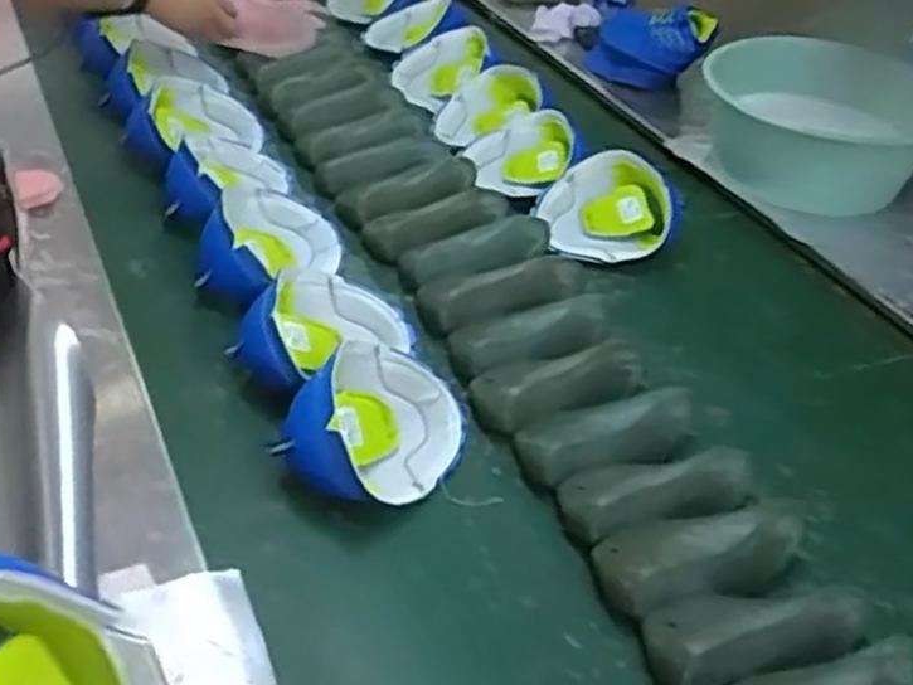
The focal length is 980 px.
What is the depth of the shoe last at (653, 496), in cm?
83.4
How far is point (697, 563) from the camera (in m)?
0.767
